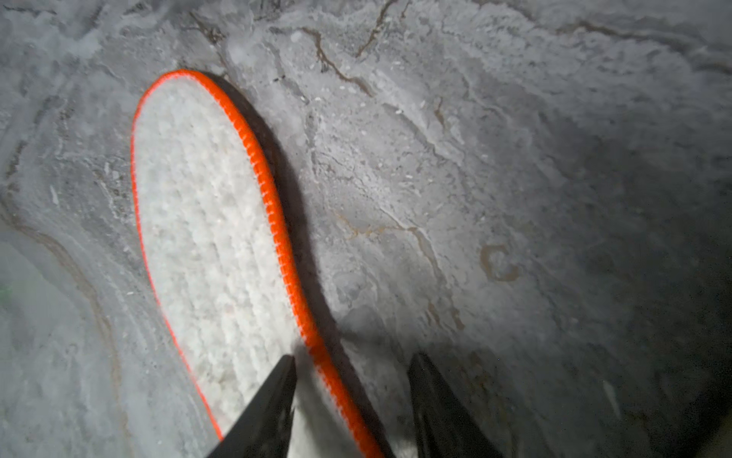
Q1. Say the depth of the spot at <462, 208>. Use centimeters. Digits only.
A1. 9.4

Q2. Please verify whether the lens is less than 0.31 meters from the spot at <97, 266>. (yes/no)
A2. Yes.

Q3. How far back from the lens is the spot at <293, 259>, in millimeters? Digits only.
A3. 100

